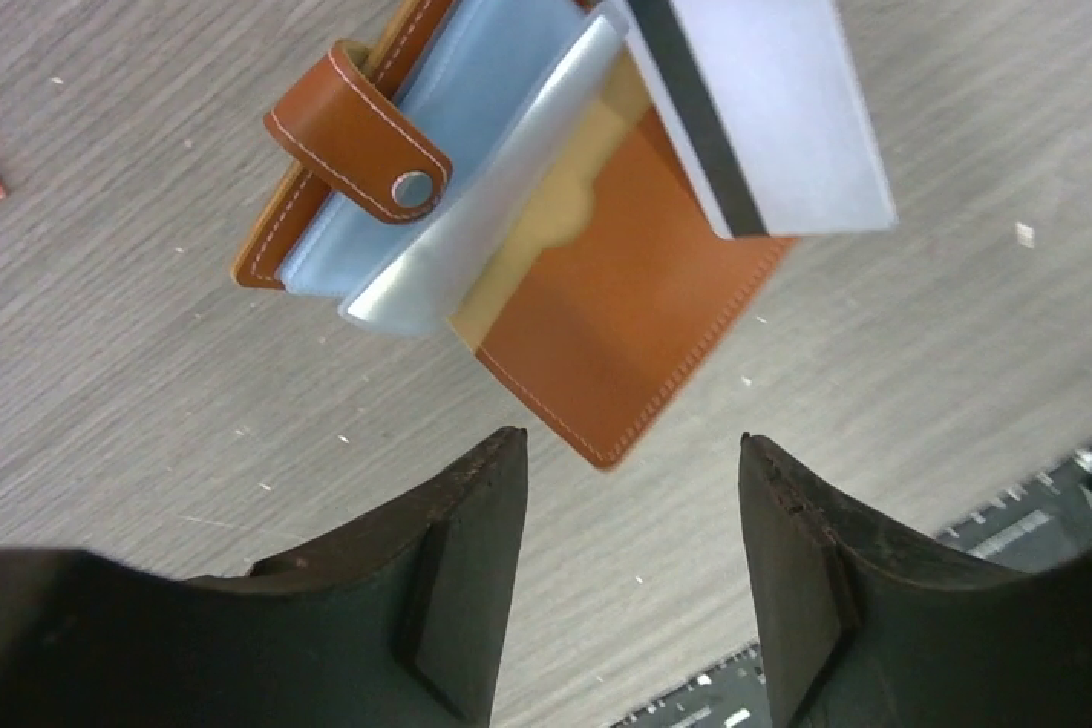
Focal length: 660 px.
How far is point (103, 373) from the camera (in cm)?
21.5
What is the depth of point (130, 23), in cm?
18.2
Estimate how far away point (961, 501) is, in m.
0.269
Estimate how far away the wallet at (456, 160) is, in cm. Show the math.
Real size ≈ 11.6 cm
Edges: (300, 80), (743, 307)
Size in pixels = sqrt((743 - 300)^2 + (307 - 80)^2) = 498 px
Distance from the camera = focal length * real size / size in pixels = 660 * 11.6 / 498 = 15.4 cm
